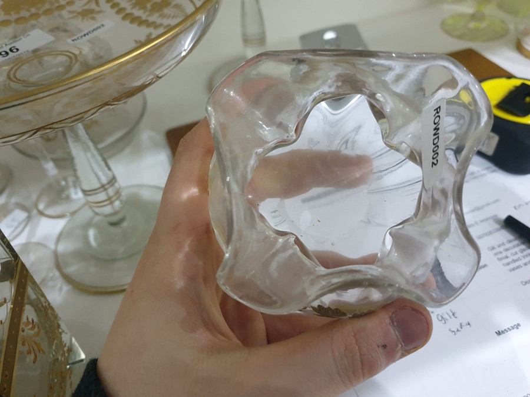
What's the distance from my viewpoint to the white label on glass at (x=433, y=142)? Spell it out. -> twenty centimetres
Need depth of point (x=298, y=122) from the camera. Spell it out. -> twenty-five centimetres
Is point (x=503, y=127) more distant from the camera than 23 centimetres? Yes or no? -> yes
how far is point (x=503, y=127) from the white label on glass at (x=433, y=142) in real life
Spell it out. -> eleven centimetres
